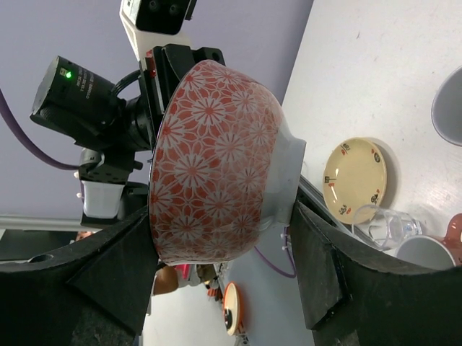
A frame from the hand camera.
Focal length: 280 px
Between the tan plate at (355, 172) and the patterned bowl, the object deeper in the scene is the tan plate.
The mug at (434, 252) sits 29 centimeters from the camera.
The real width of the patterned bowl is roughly 7 centimeters.
